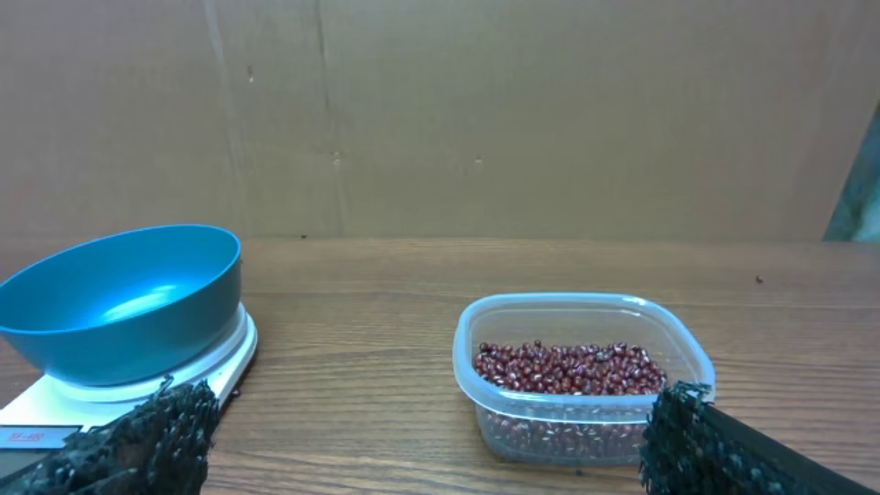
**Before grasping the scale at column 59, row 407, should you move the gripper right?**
no

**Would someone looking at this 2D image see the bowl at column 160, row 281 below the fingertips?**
No.

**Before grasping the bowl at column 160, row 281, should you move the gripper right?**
no

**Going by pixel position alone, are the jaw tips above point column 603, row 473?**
Yes.

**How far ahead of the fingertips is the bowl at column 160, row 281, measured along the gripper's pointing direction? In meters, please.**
Approximately 0.293 m.

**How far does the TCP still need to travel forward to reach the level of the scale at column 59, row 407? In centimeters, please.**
17.0 cm or so.

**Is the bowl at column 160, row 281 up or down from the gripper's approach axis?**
To aim directly at the bowl at column 160, row 281, the end effector must shift, in its own frame, down.

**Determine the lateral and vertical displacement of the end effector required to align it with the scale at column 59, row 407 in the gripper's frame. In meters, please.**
It's 0.275 m to the left and 0.170 m down in the gripper's frame.

